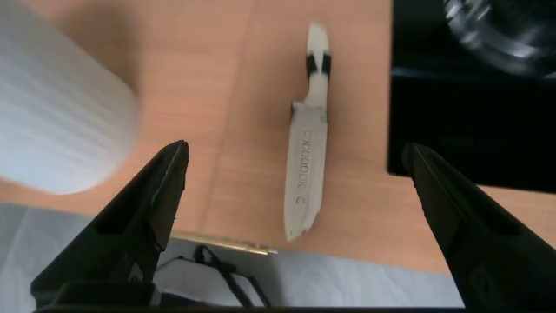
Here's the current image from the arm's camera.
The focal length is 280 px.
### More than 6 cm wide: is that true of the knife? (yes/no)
no

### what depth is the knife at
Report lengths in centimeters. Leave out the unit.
31.0

